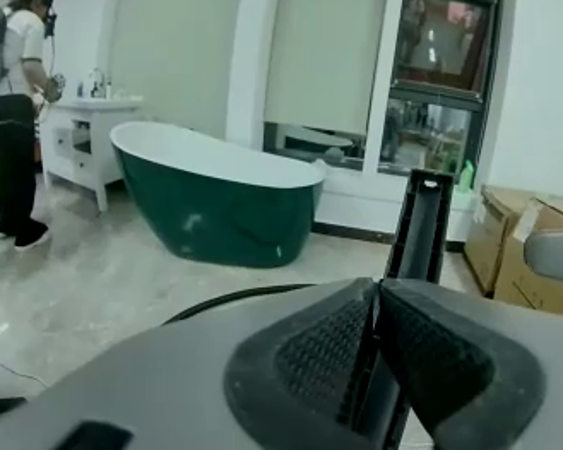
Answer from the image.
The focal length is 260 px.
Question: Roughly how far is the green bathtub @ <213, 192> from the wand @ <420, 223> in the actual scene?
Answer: 116.2 centimeters

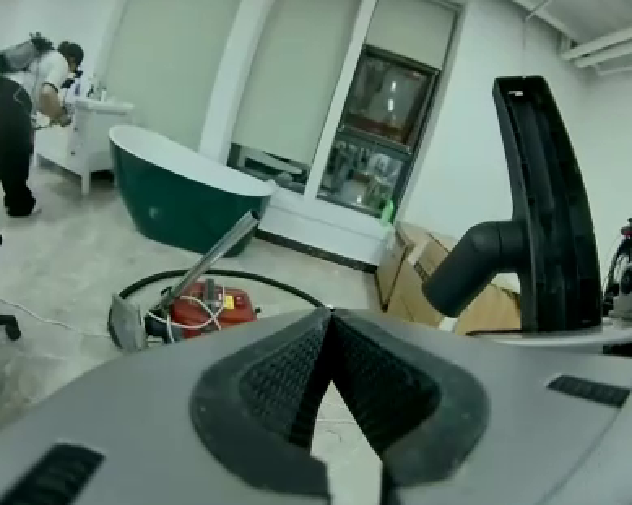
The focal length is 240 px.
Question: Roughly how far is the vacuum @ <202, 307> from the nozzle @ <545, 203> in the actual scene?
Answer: 76.3 centimeters

